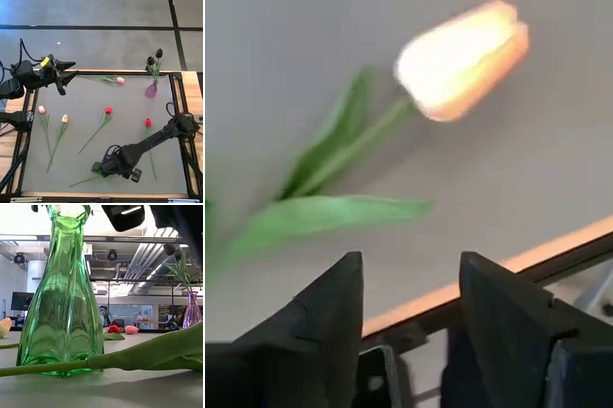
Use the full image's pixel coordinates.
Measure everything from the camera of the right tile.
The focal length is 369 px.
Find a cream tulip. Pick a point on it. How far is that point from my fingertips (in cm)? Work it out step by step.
Where the fingertips would meet: pixel (420, 267), depth ≈ 10.9 cm
Cream tulip: pixel (461, 59), depth ≈ 13.2 cm
Ahead = object depth - fingertip depth = 13.2 - 10.9 = 2.3 cm
Right of the fingertips ≈ 1.7 cm
Down from the fingertips ≈ -7.1 cm
Total distance = sqrt(ahead^2 + right^2 + down^2) = sqrt(2.3^2 + 1.7^2 + (-7.1)^2) = 7.7 cm
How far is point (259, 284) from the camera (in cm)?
20.7
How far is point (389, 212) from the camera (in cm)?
14.1
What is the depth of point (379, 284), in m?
0.22
